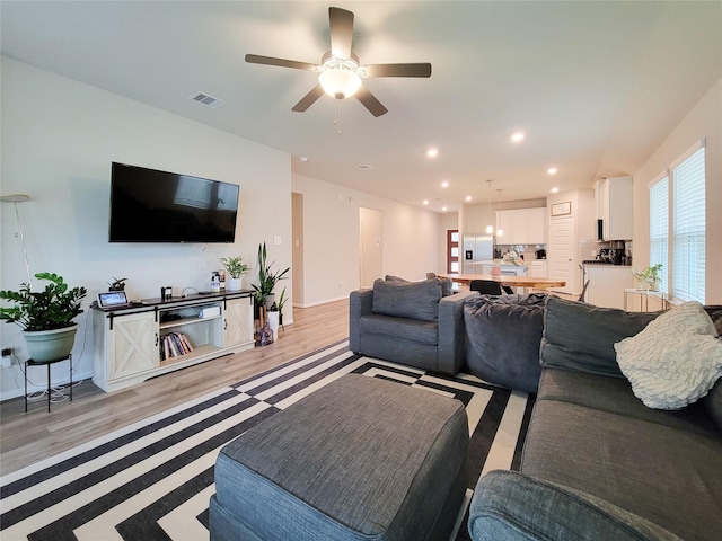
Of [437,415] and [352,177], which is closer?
[437,415]

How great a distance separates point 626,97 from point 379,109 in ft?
7.91

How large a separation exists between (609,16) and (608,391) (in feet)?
7.36

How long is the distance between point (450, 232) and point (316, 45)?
35.0ft

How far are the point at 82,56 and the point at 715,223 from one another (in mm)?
5201

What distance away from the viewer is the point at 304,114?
3.30 metres

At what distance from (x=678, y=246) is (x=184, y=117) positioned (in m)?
5.64

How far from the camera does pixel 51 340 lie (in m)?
2.26

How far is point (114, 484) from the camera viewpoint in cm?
156

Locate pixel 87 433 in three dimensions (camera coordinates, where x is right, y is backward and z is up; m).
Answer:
(-1.76, -2.00, -1.05)

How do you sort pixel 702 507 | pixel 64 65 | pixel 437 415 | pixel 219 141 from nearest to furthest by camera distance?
pixel 702 507
pixel 437 415
pixel 64 65
pixel 219 141

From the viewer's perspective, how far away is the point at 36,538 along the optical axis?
1267 mm

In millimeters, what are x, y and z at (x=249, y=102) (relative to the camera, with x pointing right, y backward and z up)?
(-1098, -3061, 1666)

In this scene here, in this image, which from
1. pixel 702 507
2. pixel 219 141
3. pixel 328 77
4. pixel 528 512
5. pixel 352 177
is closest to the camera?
pixel 528 512

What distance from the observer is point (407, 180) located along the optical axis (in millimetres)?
6422

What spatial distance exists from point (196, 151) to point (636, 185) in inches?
261

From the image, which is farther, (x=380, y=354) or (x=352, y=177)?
(x=352, y=177)

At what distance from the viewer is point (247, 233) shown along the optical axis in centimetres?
413

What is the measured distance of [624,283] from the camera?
527 centimetres

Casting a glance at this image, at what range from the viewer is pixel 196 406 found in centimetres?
231

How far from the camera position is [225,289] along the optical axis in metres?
3.71

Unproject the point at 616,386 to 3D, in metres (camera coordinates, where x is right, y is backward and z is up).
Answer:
(1.31, -1.58, -0.59)

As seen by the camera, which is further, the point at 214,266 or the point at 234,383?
the point at 214,266
